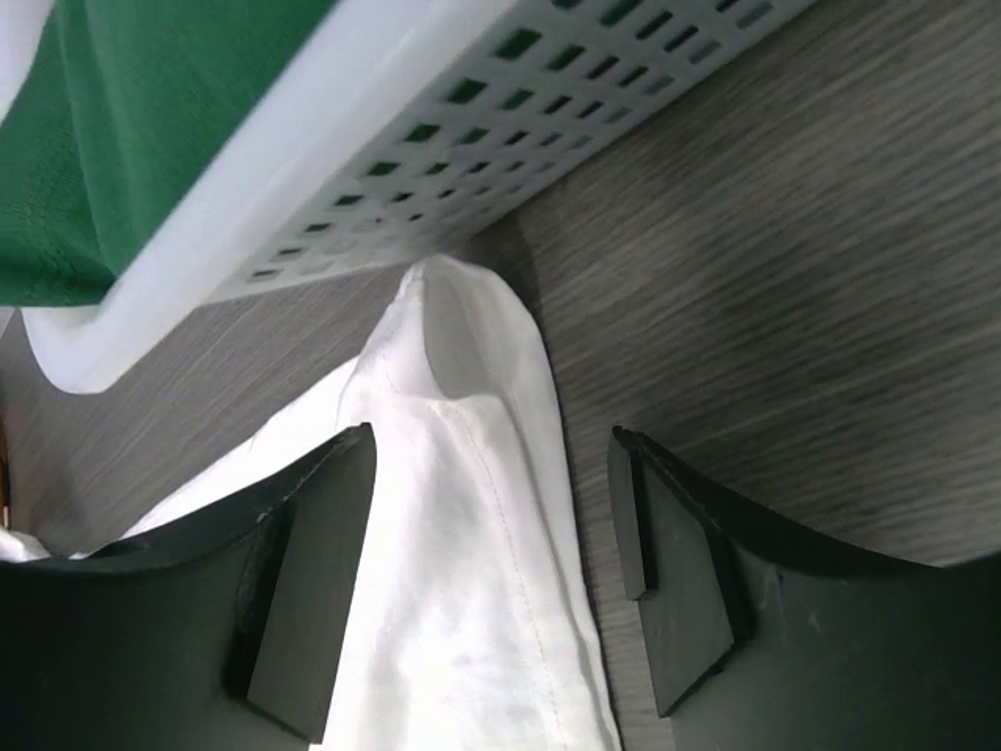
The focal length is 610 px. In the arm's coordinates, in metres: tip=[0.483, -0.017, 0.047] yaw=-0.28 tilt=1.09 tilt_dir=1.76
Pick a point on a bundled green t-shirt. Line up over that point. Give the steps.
Bundled green t-shirt: pixel (141, 86)
Going straight down, the gripper lands at: (559, 442)
Error right in the picture: about -0.004 m
Error up in the picture: about 0.059 m
Picture right, in the arm's axes = (cos(yaw), sin(yaw)) = (cos(-0.28), sin(-0.28)) = (0.961, -0.276)
Picture up, in the arm's axes = (-sin(yaw), cos(yaw)) = (0.276, 0.961)
Move = error right * picture right + error up * picture up = -0.004 * (0.961, -0.276) + 0.059 * (0.276, 0.961) = (0.012, 0.058) m
Target = tip + move = (0.483, -0.017) + (0.012, 0.058) = (0.495, 0.041) m
Length of the move = sqrt(0.012^2 + 0.058^2) = 0.059 m
Lined up before moving (within 0.02 m)? 0.059 >= 0.02, so no
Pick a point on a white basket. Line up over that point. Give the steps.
White basket: pixel (423, 116)
Going straight down, the gripper lands at: (559, 442)
Error right in the picture: about 0.033 m (measured in the arm's xy plane; from this camera angle, the point appears left of the landing spot)
Error up in the picture: about 0.053 m
Picture right, in the arm's axes = (cos(yaw), sin(yaw)) = (cos(-0.28), sin(-0.28)) = (0.961, -0.276)
Picture up, in the arm's axes = (-sin(yaw), cos(yaw)) = (0.276, 0.961)
Move = error right * picture right + error up * picture up = 0.033 * (0.961, -0.276) + 0.053 * (0.276, 0.961) = (0.046, 0.042) m
Target = tip + move = (0.483, -0.017) + (0.046, 0.042) = (0.529, 0.025) m
Length of the move = sqrt(0.046^2 + 0.042^2) = 0.062 m
Lined up before moving (within 0.02 m)? 0.062 >= 0.02, so no
